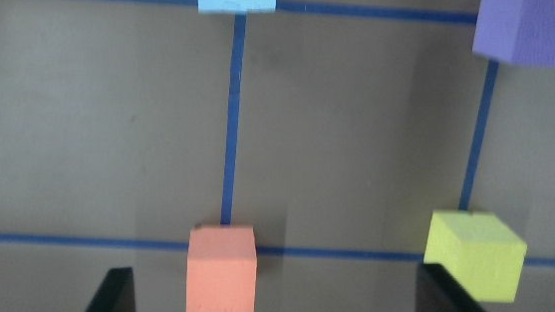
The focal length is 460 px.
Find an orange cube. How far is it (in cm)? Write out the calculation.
Pixel: (221, 254)
Endpoints: (187, 272), (255, 272)
Size in pixels = 255 − 187 = 68 px
True size ≈ 5.9 cm
Depth = focal length × true size ÷ size in pixels = 460 × 5.9 ÷ 68 = 39.9 cm
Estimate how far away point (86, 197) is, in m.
0.451
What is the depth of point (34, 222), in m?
0.457
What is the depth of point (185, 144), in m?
0.439
